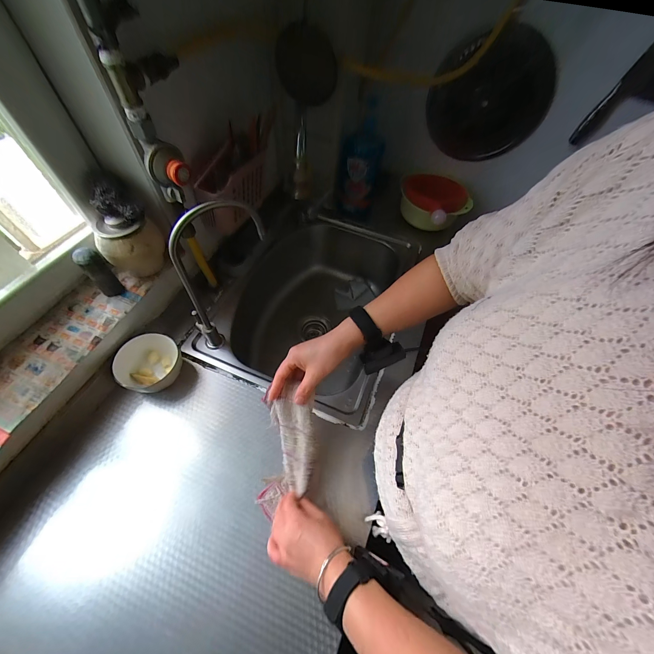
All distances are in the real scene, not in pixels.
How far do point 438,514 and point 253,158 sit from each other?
68.8 cm

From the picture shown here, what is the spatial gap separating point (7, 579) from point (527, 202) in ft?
2.688

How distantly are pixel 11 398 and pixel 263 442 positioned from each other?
0.387m

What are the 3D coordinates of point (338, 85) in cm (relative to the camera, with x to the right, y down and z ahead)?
(2.5, -53.3, 63.1)

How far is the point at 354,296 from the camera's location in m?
0.984

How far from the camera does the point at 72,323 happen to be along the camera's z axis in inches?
19.97

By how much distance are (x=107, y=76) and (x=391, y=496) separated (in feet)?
2.058

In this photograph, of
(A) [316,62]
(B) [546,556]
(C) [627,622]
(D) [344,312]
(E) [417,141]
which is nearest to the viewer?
(C) [627,622]

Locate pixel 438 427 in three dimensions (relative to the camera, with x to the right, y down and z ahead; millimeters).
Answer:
(101, 91, 259)

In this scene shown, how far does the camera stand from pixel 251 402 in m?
0.562

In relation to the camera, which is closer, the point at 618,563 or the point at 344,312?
the point at 618,563

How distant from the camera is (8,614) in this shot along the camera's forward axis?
1.276ft

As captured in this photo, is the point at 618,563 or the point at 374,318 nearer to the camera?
the point at 618,563

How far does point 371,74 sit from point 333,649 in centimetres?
100.4

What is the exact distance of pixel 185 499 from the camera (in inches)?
18.42

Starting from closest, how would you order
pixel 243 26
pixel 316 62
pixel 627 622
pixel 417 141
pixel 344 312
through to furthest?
1. pixel 627 622
2. pixel 243 26
3. pixel 316 62
4. pixel 417 141
5. pixel 344 312

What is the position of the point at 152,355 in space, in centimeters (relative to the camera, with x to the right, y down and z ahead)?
(-36.6, 5.9, 59.8)

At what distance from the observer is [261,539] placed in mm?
451

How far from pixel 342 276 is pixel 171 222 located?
55.8 centimetres

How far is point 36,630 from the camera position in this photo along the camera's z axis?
1.254 ft

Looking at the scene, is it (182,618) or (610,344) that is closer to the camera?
(610,344)

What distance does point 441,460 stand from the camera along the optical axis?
0.767 ft

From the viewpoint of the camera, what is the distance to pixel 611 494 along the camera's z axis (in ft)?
0.455
